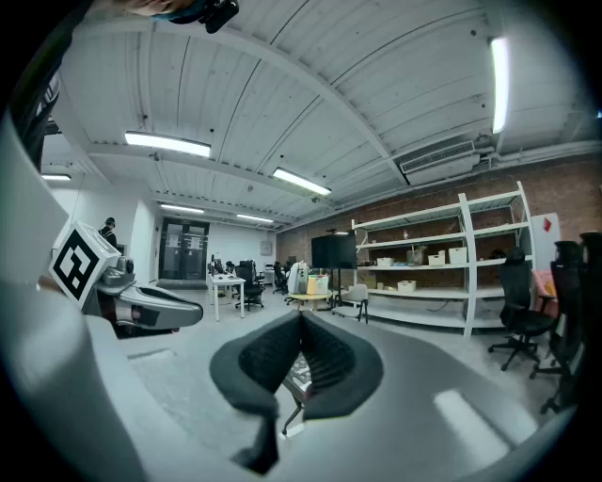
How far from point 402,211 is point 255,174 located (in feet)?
10.343

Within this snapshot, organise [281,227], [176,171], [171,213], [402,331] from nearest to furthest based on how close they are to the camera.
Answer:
[402,331] → [176,171] → [171,213] → [281,227]

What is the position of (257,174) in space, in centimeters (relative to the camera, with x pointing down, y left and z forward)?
(-134.5, 90.5, 267.7)

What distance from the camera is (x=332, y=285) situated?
291.6 centimetres

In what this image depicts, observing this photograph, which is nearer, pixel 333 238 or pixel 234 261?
pixel 333 238

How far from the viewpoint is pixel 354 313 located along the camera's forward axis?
1.741 meters

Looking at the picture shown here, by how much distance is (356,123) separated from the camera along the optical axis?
1.360 meters

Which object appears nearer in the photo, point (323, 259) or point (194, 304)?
point (194, 304)

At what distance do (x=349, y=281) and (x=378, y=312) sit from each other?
124.4cm

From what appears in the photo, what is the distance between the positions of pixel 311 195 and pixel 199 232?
15.655 feet

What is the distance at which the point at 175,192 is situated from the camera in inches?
121.73

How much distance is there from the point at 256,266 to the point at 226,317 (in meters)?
3.628

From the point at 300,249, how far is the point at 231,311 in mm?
3169

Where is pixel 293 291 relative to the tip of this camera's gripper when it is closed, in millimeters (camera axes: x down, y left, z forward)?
(607, 106, 1680)

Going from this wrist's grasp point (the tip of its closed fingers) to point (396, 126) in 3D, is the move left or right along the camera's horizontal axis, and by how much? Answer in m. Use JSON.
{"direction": "right", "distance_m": 1.326}

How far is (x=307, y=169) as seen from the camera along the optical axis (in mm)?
2628

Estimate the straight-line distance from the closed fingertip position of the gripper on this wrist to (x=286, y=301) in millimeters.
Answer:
4183

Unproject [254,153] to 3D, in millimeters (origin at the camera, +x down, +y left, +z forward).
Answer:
(-1477, 804, 2139)

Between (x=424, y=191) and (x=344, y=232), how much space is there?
1.892 metres

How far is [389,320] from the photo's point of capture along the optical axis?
218.4cm

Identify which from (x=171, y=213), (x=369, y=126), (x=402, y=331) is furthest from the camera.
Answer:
(x=171, y=213)

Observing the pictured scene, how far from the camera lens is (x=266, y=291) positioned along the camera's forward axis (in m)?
5.153

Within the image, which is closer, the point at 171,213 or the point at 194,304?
the point at 194,304

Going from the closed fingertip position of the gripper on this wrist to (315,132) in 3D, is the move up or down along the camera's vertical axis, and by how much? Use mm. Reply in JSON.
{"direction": "up", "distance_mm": 1592}

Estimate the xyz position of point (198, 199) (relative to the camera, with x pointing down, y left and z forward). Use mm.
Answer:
(-1243, 3102, 3617)

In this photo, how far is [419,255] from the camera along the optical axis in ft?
5.971

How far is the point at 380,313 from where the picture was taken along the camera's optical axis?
7.373ft
